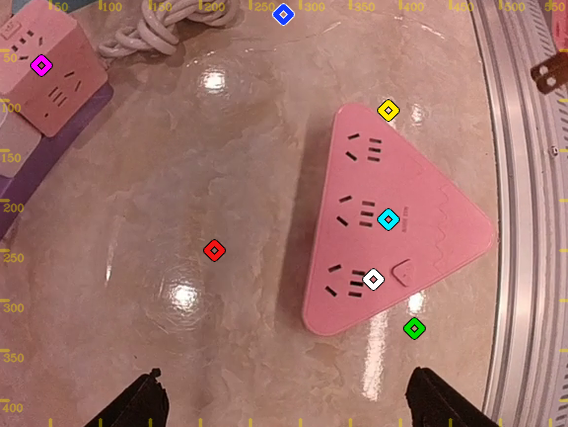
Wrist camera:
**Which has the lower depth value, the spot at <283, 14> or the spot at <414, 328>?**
spot at <414, 328>

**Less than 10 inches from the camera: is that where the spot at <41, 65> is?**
yes

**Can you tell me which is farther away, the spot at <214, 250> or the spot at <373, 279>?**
spot at <214, 250>

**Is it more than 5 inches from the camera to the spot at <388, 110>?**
yes

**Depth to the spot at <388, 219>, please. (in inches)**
8.0

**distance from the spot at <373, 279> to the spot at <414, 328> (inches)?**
2.7

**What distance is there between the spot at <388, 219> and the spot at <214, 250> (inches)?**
4.5

